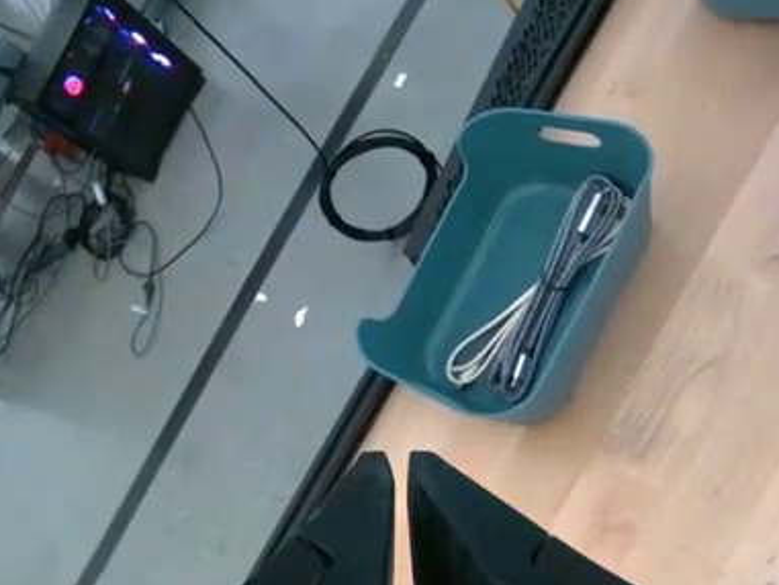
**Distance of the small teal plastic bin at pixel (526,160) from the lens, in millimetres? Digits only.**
488

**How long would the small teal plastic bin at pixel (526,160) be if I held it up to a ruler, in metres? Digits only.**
0.212

